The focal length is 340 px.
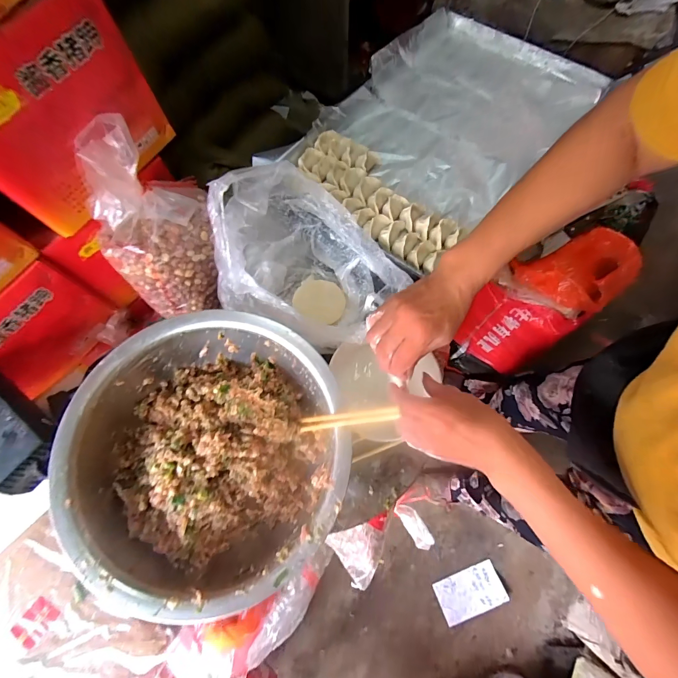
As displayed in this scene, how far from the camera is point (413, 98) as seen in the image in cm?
67.0

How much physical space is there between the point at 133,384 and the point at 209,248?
22.6 centimetres

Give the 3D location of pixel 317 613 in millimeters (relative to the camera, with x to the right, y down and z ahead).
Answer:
(-62, 797, 990)

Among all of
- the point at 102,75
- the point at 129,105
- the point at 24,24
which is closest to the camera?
the point at 24,24

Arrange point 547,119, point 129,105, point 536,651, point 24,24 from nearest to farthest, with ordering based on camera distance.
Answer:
point 24,24 < point 129,105 < point 547,119 < point 536,651

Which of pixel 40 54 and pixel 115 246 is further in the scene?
pixel 115 246

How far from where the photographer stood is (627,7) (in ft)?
3.788

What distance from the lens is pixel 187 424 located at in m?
0.424

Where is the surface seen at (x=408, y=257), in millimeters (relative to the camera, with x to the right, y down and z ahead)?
(106, -124, 521)

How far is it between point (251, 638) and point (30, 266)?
63.0cm

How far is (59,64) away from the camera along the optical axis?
36.7 centimetres

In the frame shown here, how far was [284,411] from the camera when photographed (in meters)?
0.465

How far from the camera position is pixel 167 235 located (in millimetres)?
480

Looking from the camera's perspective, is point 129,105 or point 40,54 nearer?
point 40,54

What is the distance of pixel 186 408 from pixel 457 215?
0.508m

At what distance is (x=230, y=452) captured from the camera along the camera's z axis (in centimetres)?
39.8

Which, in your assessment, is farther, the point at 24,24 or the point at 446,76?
the point at 446,76

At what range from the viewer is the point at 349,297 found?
537 millimetres

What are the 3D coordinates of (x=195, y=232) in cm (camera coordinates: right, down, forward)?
(-21.0, -15.5, 50.0)

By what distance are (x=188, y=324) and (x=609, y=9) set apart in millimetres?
1718

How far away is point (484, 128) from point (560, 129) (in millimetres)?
135

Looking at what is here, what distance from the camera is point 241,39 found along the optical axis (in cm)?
104.8

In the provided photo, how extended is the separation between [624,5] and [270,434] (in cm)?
177.2
